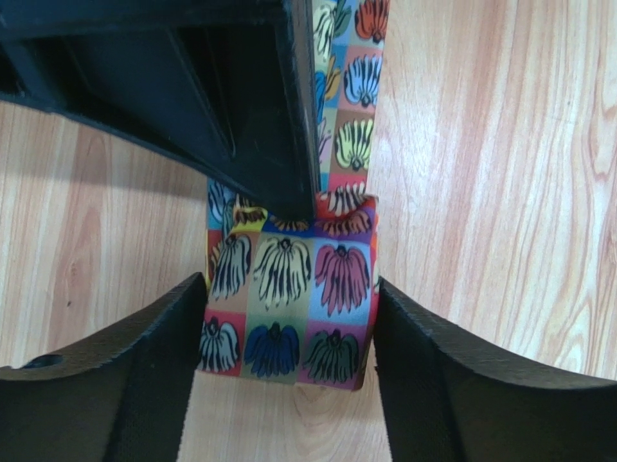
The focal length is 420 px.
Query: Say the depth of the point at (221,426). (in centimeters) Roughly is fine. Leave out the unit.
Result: 15
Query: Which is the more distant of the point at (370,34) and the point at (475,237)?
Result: point at (475,237)
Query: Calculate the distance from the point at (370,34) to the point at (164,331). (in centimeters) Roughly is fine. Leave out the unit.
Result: 11
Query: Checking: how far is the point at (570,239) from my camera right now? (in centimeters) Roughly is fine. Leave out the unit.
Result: 16
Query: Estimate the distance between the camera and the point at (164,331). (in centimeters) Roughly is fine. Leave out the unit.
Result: 10
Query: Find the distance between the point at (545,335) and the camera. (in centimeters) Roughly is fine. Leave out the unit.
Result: 16
